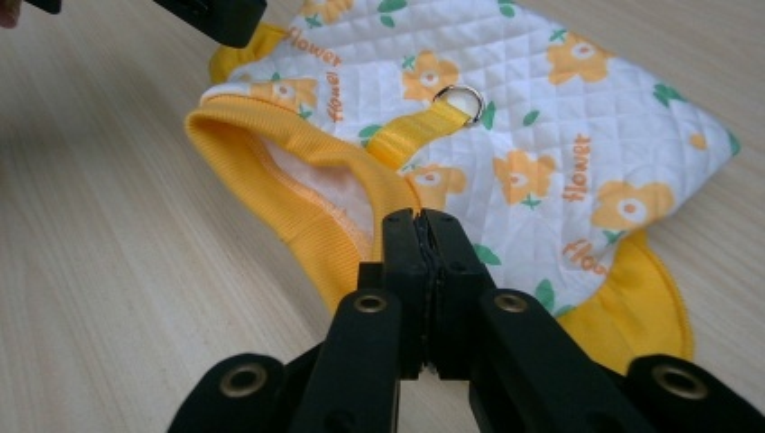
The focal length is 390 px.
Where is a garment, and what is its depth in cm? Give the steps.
Position in the image: (589, 152)
Endpoints: (200, 107), (675, 211)
Apparent span = √((675 - 200)² + (211 - 107)²) = 486 px
Actual span ≈ 18.0 cm
Distance from the camera = focal length × actual span / apparent span = 390 × 18.0 / 486 = 14.4 cm
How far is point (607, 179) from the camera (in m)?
0.147
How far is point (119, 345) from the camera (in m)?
0.168
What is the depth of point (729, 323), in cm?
15.3
